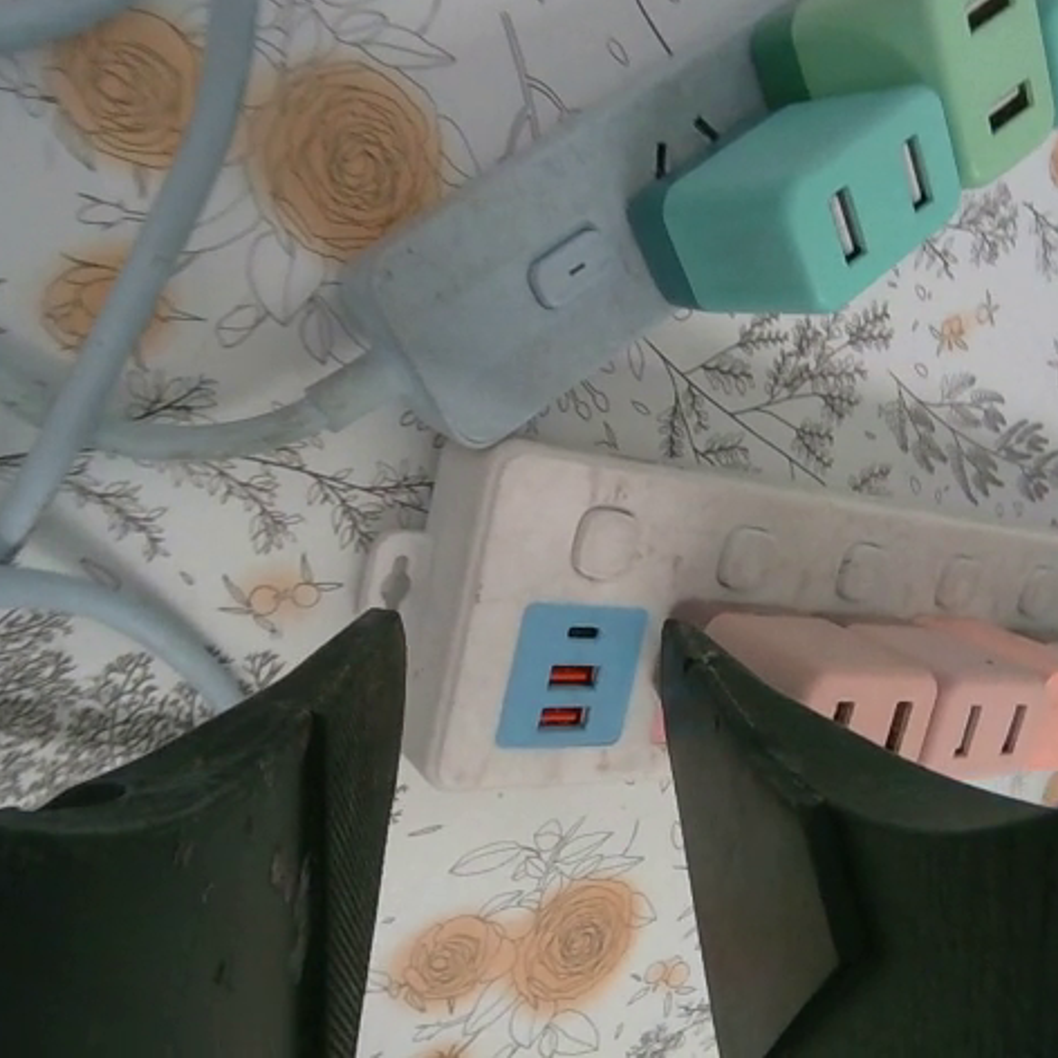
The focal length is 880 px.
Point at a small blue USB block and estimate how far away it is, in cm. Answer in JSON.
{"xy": [579, 653], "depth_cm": 19.6}
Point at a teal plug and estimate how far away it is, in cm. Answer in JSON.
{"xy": [783, 223], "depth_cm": 14.4}
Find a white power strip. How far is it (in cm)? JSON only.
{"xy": [534, 525], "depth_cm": 18.2}
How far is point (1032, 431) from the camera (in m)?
0.304
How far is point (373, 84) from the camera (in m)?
0.176
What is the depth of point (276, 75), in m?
0.168
